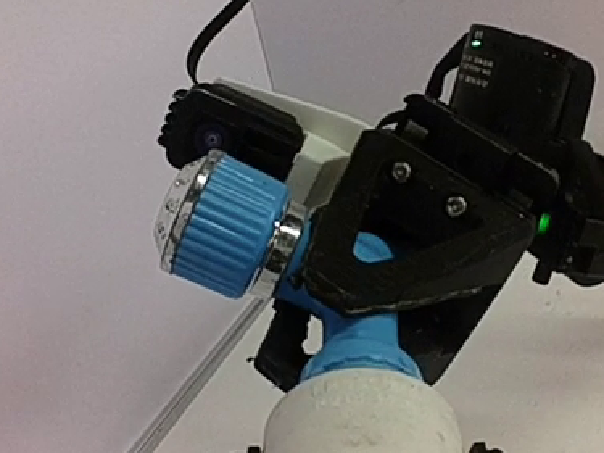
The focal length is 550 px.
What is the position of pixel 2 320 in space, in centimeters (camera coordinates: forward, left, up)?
(50.5, 31.0, -9.8)

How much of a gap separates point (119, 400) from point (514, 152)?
59.7cm

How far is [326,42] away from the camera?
81.4 cm

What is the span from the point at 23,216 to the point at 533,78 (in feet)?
1.644

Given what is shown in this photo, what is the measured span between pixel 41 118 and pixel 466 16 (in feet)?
1.840

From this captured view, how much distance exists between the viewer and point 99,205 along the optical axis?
2.010 ft

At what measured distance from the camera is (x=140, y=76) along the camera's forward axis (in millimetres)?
657

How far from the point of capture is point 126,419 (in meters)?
0.643

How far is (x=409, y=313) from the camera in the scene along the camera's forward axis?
0.179 metres

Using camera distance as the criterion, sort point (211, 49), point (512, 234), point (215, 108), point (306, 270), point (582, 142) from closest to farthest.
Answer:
1. point (306, 270)
2. point (512, 234)
3. point (215, 108)
4. point (582, 142)
5. point (211, 49)

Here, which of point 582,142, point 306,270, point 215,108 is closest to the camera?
point 306,270

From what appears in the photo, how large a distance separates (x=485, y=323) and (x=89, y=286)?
0.484m

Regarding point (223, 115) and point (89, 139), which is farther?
point (89, 139)

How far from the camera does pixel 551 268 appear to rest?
0.269 meters

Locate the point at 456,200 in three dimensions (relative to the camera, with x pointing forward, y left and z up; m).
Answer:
(0.167, -0.048, 0.008)

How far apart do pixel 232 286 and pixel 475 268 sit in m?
0.068

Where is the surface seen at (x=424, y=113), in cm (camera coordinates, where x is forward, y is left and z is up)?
(19.1, -4.4, 4.1)

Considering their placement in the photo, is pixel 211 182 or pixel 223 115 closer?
pixel 211 182

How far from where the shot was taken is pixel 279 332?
0.479 feet

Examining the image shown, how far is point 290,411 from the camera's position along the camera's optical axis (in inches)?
3.69

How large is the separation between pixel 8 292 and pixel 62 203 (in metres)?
0.115

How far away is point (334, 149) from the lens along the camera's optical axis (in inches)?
8.41

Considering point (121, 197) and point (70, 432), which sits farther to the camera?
point (121, 197)
